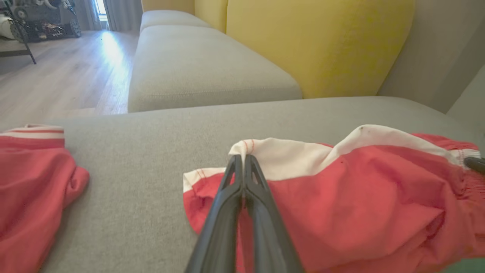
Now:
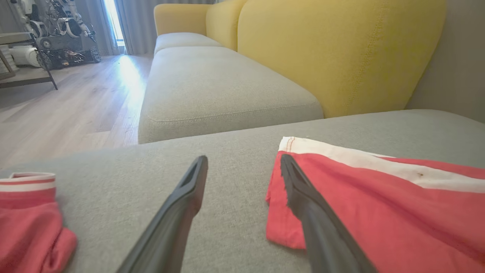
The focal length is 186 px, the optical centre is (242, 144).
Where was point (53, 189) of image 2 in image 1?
[63, 140]
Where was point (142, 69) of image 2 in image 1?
[126, 47]
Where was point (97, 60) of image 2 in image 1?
[77, 34]
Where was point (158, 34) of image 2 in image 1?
[144, 10]
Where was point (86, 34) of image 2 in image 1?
[65, 5]
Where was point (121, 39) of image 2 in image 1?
[103, 13]
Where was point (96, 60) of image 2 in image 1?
[76, 35]
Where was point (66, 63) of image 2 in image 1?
[44, 36]
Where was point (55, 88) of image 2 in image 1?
[33, 63]
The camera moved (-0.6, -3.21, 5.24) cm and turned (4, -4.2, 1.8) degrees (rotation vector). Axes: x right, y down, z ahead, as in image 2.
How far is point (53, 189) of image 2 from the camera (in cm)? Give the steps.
Same point in image 1: (63, 140)
Lens distortion: too large to triangulate
Depth by eye ≈ 19.4 cm
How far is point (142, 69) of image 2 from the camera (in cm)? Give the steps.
Same point in image 1: (126, 47)
Lens distortion: small
With the camera's turn undone = (126, 47) rotated by (-4, 4.2, -1.8) degrees = (145, 70)
Shift in x = 145 - 142 = 3 px, too small to triangulate
Depth by eye ≈ 219.9 cm
